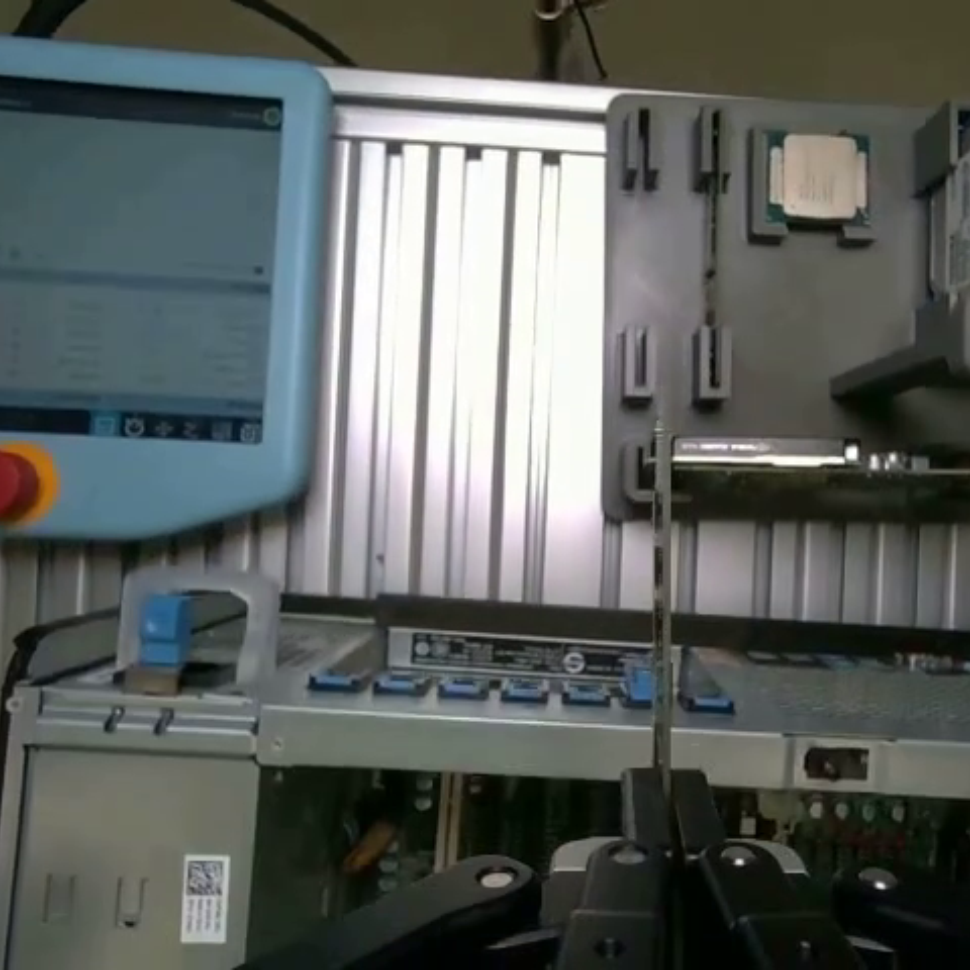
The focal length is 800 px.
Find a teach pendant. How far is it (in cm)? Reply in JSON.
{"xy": [118, 263], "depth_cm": 36.4}
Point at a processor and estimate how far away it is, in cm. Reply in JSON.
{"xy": [815, 178], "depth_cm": 39.5}
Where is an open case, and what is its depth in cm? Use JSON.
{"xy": [562, 736], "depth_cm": 23.6}
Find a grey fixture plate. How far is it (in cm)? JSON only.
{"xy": [805, 344], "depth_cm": 40.7}
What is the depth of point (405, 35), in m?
1.254
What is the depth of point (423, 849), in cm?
37.8
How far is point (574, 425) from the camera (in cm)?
40.8
